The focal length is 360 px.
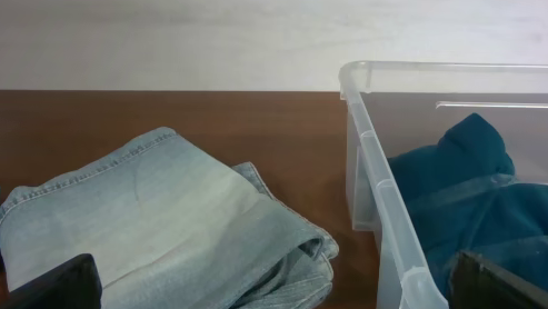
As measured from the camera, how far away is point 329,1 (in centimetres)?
53.7

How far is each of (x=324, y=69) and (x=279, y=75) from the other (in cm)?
7.4

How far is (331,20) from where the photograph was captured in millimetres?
552

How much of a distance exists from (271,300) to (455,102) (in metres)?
0.260

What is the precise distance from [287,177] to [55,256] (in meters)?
0.231

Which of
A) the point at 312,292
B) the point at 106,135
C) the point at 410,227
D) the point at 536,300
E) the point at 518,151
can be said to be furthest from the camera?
the point at 106,135

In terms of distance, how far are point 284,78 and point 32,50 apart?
412 mm

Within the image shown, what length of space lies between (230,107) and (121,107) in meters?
0.169

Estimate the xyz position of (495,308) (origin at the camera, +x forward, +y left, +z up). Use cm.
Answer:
(7.7, -4.7, -3.3)

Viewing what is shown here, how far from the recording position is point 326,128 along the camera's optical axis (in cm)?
50.2

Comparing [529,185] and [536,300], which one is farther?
[529,185]

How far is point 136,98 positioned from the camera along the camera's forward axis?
1.921ft

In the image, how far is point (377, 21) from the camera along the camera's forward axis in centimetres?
55.2

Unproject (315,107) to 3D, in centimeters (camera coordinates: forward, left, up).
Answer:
(55.7, -6.4, 7.3)

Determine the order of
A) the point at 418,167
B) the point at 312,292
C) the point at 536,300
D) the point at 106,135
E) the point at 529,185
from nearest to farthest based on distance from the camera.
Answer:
the point at 536,300, the point at 312,292, the point at 529,185, the point at 418,167, the point at 106,135

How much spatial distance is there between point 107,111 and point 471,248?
0.509m

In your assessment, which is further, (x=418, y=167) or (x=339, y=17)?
(x=339, y=17)

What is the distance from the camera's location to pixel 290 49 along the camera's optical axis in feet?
1.891

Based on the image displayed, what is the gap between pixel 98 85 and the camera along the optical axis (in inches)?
24.07

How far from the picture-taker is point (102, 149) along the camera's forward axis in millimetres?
457

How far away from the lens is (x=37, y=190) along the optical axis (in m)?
0.313

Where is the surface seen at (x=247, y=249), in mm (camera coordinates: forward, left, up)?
(258, 19, -67)

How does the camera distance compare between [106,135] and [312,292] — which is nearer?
[312,292]
